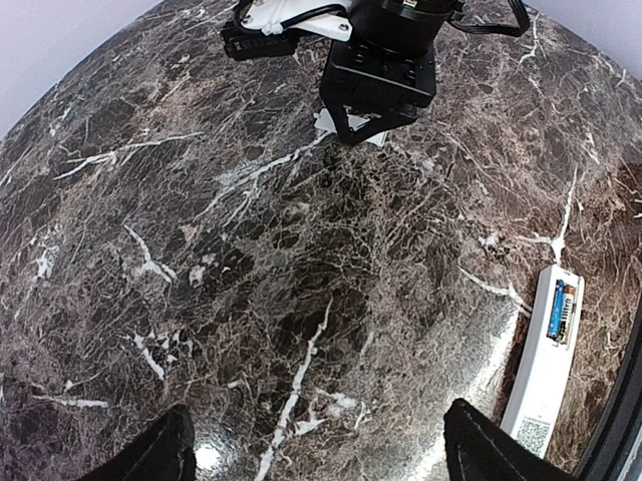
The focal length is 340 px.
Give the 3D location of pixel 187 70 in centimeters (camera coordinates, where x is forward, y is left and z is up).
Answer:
(32.6, 13.6, 18.6)

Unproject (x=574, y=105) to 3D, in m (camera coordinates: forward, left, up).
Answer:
(0.300, -0.307, 0.160)

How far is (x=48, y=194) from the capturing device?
275 millimetres

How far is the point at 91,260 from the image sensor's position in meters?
0.25

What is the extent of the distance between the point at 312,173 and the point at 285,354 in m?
0.14

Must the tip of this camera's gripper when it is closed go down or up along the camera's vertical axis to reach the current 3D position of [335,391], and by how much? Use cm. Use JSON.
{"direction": "down", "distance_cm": 4.3}

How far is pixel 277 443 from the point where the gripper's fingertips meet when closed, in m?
0.13

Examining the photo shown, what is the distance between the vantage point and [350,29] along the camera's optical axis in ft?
0.59

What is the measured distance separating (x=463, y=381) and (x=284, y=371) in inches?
4.82

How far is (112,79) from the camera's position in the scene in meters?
0.33

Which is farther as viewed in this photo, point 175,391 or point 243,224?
point 243,224

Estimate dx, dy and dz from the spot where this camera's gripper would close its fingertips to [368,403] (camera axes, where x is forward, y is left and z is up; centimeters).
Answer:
(11.3, -3.4, -5.1)

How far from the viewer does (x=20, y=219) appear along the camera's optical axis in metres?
0.27

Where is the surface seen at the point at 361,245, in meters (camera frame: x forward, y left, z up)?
(0.245, -0.035, -0.002)

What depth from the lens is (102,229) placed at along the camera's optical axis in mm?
258

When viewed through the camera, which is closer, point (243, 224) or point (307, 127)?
point (243, 224)

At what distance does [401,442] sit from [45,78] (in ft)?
1.94

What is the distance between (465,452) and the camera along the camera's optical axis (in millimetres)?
76

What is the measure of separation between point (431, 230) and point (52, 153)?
389 mm

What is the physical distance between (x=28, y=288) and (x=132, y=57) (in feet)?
0.96

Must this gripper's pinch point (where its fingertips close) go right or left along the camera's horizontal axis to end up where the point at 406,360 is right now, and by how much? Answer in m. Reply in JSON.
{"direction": "right", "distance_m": 0.060}

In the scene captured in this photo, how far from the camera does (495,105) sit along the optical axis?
0.971 feet

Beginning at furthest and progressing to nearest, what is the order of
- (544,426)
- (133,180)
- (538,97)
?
(538,97)
(133,180)
(544,426)

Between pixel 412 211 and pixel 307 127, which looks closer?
pixel 412 211

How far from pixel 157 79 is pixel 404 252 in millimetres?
311

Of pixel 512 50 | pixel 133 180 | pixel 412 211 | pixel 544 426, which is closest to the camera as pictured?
pixel 544 426

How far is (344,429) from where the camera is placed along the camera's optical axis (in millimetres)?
199
